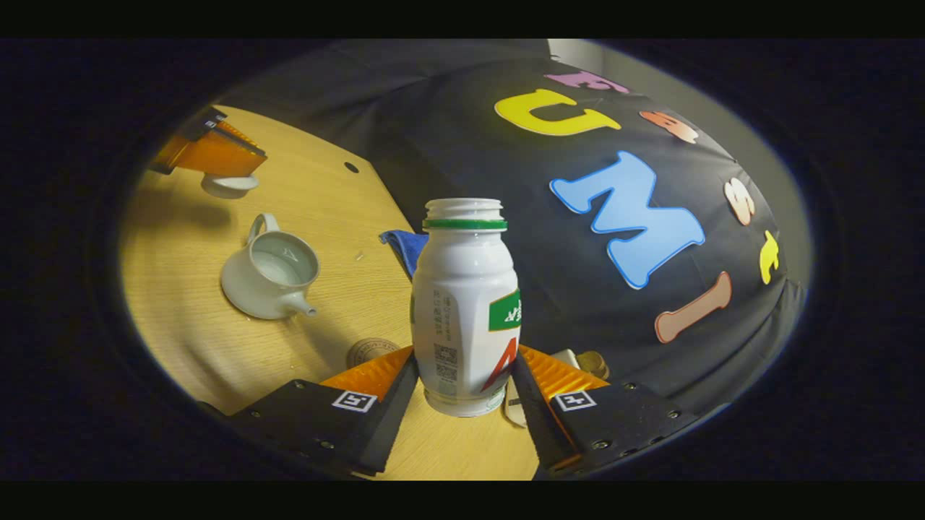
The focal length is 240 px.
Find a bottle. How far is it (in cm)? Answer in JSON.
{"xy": [464, 284], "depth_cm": 9.6}
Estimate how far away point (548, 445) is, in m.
0.063
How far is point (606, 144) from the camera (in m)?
0.422
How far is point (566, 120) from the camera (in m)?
0.454
